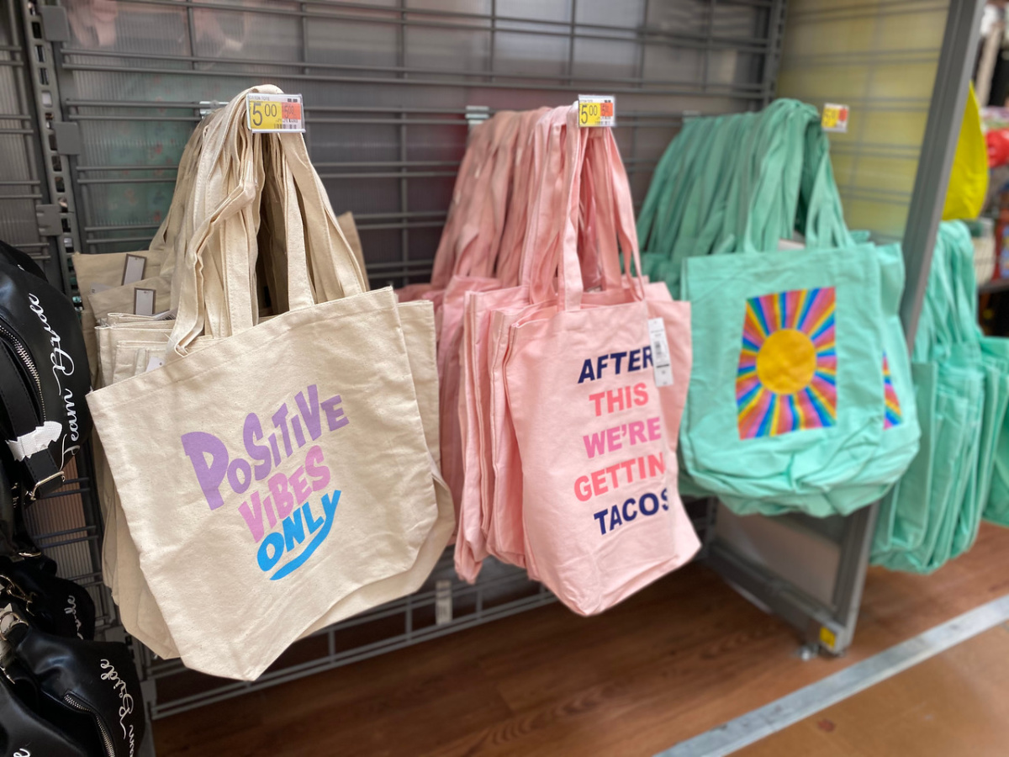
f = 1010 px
Query: Any idea how wide the beige canvas fabric near (287,403) is? Answer in metres.
Result: around 0.36 meters
Query: Need to know how long the green fabric bag stack near (780,318) is before moving on. Answer in metres.
Result: around 0.60 meters
Query: Let me know the depth of the beige canvas fabric near (287,403). Answer in metres.
Result: around 1.12 meters
Query: Which is bigger, the beige canvas fabric near (287,403) or the paper tag on bag near (660,352)?
Result: the beige canvas fabric
Query: Depth estimate for the green fabric bag stack near (780,318), please. Answer in metres.
Result: around 1.46 meters
Query: Judging from the image, how far is the pink canvas tote bag near (597,429) from the paper tag on bag near (660,352)? Answer in metres.
Result: around 0.14 meters
